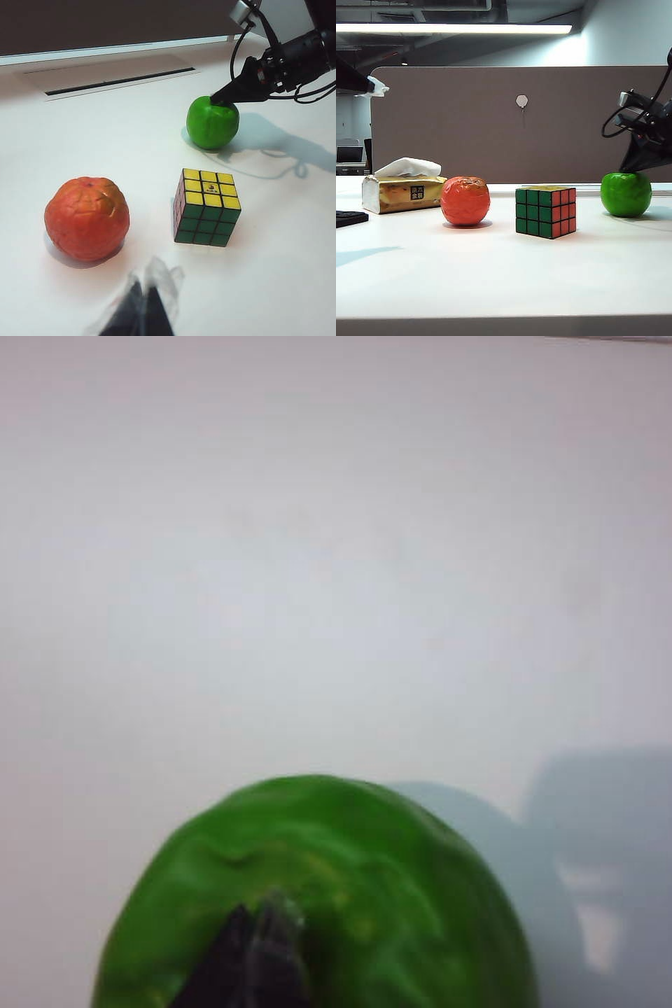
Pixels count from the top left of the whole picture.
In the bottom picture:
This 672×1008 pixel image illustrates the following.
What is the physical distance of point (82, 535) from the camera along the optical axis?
23.8cm

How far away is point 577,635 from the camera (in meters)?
0.179

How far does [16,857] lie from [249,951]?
5.58 inches

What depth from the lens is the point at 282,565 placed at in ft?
0.693

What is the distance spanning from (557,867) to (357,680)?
73 millimetres

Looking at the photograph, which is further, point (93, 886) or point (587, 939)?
point (93, 886)

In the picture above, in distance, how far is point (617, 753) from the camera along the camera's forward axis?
165 mm

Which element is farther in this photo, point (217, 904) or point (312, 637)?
point (312, 637)

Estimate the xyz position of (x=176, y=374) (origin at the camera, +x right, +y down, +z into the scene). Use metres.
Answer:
(-0.065, -0.121, 0.258)

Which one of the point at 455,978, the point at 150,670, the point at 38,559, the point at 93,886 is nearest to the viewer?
the point at 455,978

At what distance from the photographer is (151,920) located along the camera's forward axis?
107 millimetres

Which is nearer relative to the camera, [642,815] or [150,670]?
[642,815]

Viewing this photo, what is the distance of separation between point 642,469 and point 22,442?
0.237 meters

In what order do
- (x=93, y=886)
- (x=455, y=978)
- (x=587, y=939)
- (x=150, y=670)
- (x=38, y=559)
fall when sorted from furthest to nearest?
(x=38, y=559) → (x=150, y=670) → (x=93, y=886) → (x=587, y=939) → (x=455, y=978)

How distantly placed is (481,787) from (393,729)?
0.095 ft

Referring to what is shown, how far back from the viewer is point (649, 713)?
0.167 m

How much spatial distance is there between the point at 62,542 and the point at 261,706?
0.110 metres

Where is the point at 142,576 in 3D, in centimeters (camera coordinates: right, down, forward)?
(-6.9, -3.3, 22.4)

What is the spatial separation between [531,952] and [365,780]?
58 millimetres

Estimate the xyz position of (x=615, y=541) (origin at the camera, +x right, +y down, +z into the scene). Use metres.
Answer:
(0.080, -0.038, 0.187)

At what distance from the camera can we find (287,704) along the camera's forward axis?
0.631ft

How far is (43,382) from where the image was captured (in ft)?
0.909

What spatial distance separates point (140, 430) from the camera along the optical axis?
0.823 feet
